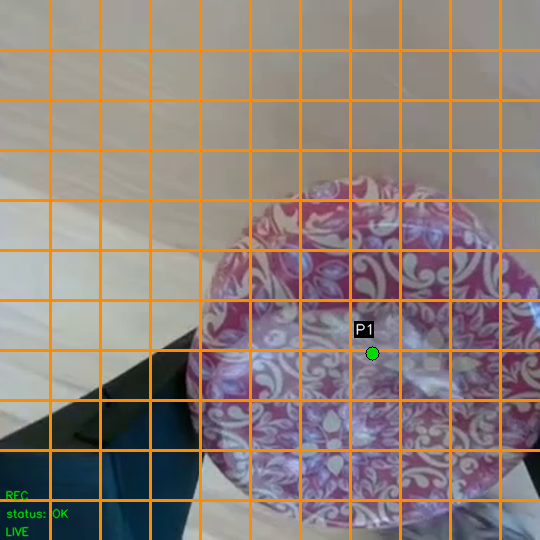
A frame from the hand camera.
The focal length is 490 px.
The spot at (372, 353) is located 3 cm from the end effector's fingertips.
